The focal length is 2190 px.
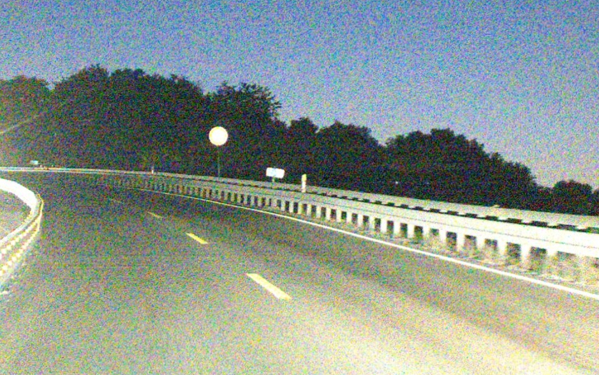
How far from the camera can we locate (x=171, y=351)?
17740 mm

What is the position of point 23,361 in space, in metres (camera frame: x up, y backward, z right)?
(-1.33, -16.87, -2.13)

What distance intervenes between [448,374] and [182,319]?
552cm

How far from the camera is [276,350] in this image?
17963 millimetres

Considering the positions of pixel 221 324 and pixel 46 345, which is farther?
pixel 221 324

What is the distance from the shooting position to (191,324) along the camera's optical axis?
68.1 ft

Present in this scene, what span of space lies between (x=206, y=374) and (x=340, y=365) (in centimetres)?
138

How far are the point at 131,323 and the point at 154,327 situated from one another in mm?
584

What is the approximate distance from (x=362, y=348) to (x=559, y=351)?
1637 millimetres

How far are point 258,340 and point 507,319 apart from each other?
3.64 meters

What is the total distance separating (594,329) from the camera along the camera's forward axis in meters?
20.8

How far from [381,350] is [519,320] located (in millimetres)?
4106

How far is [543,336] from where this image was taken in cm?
1995

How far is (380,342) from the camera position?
18.8 metres

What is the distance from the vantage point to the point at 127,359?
16962 mm

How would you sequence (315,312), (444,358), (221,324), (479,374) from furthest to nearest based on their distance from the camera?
(315,312) → (221,324) → (444,358) → (479,374)

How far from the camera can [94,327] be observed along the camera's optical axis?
20123 millimetres

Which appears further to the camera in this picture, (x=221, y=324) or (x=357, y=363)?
(x=221, y=324)

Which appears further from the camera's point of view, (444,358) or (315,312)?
(315,312)

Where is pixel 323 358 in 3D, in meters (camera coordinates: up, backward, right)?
(-1.34, -17.29, 0.19)

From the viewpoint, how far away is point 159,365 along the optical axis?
53.7ft

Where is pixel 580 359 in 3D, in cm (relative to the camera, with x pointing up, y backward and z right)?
(-137, -1759, 225)

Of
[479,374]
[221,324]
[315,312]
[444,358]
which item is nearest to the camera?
[479,374]
